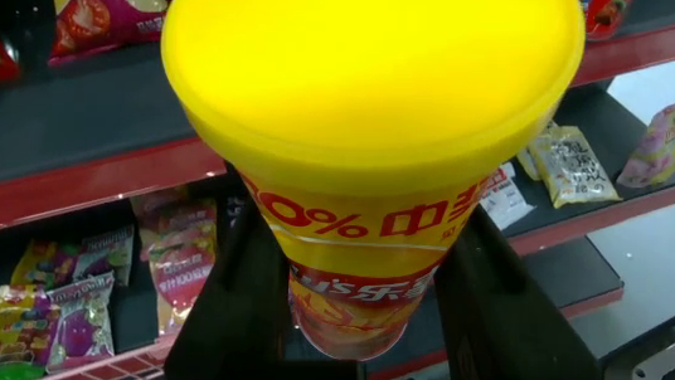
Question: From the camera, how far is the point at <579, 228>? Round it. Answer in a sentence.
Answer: It's 82 cm away.

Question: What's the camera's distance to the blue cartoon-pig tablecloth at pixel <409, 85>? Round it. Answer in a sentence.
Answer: I don't see the blue cartoon-pig tablecloth anywhere in the frame.

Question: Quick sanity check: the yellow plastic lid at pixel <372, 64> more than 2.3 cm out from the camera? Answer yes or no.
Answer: yes

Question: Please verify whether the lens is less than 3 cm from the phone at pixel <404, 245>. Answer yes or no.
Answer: This image doesn't seem to have a phone in it.

